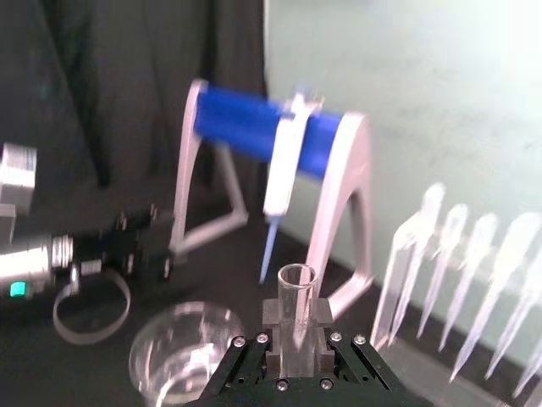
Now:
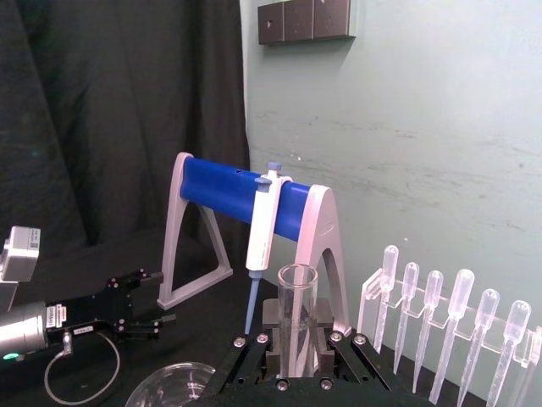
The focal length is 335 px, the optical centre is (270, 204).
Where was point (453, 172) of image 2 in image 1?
[496, 120]
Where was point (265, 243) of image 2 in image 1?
[287, 182]
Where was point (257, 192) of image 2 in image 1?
[280, 126]
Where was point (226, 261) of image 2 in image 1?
[242, 205]
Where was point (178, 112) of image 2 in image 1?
[192, 47]
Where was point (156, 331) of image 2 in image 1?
[166, 272]
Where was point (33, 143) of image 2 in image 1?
[37, 73]
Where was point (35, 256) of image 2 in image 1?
[32, 185]
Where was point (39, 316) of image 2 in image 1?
[44, 247]
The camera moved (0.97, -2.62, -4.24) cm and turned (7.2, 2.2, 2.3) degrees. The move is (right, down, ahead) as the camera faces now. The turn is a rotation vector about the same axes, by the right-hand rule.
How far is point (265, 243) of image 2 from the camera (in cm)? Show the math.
Match in image 1: (287, 182)
Lens distortion: small
Without the rotation = (287, 182) rotated by (-7.2, -2.2, -2.3) degrees = (274, 224)
Parallax in y = 224 - 243 = -19 px
Pixels from centre = 224 - 204 = 20 px
Depth = (focal length * move down - pixels from centre * move ahead) / parallax = (335 * (-2.62) - 20 * (-4.24)) / (-19) = (-877.7 - (-84.8)) / (-19) = -792.9 / (-19) = 41.7 cm
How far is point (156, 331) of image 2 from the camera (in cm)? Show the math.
Match in image 1: (166, 272)
Lens distortion: small
Without the rotation = (166, 272) rotated by (-7.2, -2.2, -2.3) degrees = (152, 323)
Parallax in y = 323 - 331 = -8 px, too small to triangulate
Estimated depth: about 43.6 cm
